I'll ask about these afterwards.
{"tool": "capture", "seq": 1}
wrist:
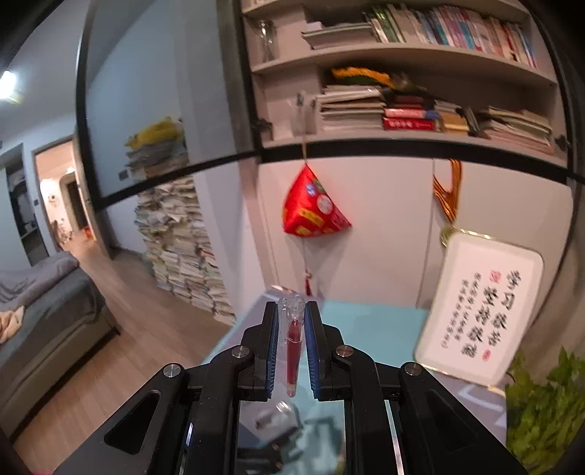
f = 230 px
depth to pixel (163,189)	99.9 cm
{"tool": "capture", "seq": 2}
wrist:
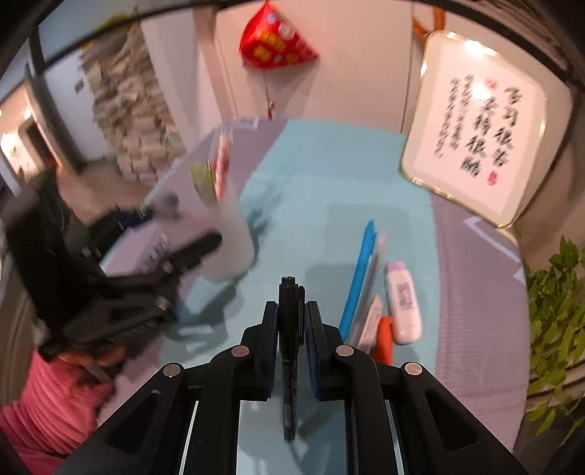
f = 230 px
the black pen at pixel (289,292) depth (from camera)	11.7 cm
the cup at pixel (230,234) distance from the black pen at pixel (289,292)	9.1 cm
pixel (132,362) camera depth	17.4 cm
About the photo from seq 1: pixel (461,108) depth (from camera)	45.8 cm
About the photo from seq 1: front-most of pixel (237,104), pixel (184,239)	Pixel (237,104)
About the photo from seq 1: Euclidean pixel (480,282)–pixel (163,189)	125.8 cm
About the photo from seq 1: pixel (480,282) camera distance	25.9 cm
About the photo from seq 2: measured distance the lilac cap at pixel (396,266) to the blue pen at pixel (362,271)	3.4 cm
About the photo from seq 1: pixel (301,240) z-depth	73.4 cm
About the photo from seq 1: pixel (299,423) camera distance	27.2 cm
